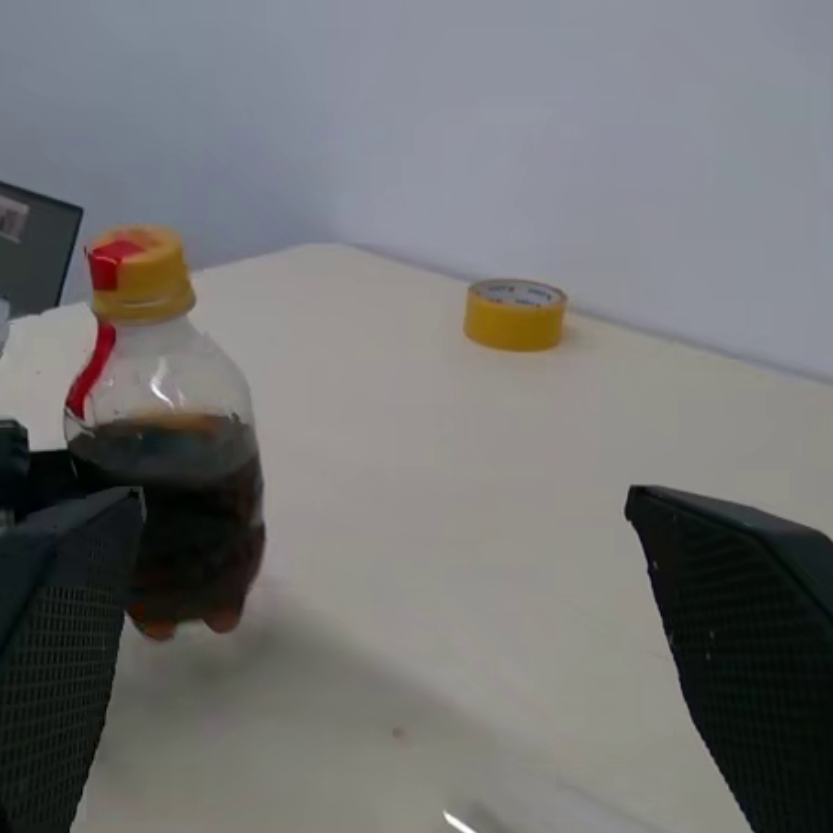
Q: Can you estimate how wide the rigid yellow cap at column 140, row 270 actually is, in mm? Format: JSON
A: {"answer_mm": 31}
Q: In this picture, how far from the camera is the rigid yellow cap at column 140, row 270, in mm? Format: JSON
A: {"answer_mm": 227}
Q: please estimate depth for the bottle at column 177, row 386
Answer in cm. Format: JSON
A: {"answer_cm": 24.4}
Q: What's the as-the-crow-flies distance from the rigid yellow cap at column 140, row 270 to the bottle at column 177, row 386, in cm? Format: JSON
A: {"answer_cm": 4.0}
